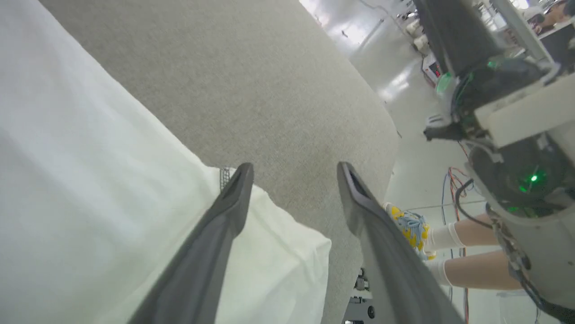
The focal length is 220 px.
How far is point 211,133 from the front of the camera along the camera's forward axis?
18.4 centimetres

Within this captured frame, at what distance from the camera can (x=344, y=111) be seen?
327 mm

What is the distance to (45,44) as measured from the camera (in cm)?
13.8

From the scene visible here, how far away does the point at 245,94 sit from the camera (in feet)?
0.73

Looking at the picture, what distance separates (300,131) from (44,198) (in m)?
0.21

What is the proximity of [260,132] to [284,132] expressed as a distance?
0.03 m

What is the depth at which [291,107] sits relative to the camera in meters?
0.26

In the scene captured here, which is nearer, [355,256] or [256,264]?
[256,264]

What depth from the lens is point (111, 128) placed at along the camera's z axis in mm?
142

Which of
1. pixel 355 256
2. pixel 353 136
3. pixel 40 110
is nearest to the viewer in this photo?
pixel 40 110

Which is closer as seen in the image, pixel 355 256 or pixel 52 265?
pixel 52 265

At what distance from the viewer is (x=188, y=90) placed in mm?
187

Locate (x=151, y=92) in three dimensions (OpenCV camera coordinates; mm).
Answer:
(-102, -47, 167)

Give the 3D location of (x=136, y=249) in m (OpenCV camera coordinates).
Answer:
(-0.087, 0.056, 0.126)

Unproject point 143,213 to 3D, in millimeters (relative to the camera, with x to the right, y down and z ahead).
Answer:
(-88, 36, 135)

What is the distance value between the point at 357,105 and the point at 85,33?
1.096 ft

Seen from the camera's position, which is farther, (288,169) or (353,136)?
(353,136)

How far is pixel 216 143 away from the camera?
183 mm

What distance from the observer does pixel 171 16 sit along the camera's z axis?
21.0 centimetres

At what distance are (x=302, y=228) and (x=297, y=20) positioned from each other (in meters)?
0.33

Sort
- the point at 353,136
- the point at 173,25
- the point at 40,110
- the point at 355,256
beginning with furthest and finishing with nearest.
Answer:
the point at 353,136 → the point at 355,256 → the point at 173,25 → the point at 40,110

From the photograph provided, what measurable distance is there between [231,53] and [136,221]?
0.18 meters

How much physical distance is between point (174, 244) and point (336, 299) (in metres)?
0.16
